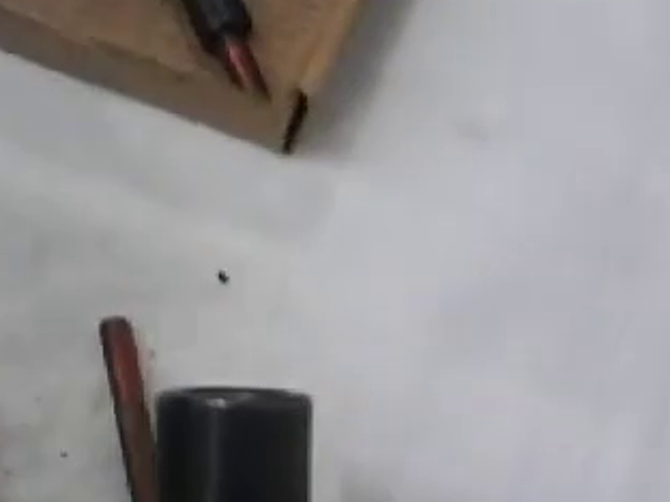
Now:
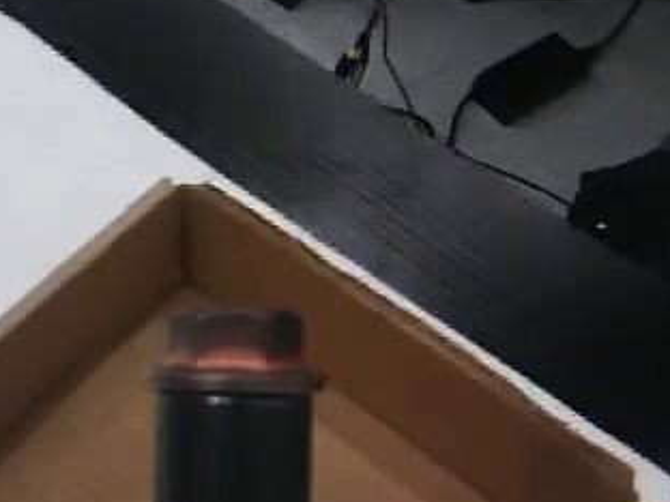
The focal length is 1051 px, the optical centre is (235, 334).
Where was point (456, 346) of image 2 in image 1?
out of view
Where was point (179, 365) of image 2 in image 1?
moved
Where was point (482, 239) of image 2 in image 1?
out of view
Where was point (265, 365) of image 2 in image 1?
moved
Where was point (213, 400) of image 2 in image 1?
moved
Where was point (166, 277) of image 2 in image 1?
out of view
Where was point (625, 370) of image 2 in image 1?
out of view
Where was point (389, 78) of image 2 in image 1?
out of view
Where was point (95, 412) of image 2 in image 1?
out of view
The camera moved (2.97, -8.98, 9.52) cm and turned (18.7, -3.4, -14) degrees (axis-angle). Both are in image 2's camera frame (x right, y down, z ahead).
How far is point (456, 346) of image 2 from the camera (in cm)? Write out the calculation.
Match in image 1: out of view, so can't triangulate
Estimated depth ≈ 29.4 cm
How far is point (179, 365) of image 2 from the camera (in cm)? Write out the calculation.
Match in image 1: it moved, so can't triangulate
Estimated depth ≈ 12.2 cm
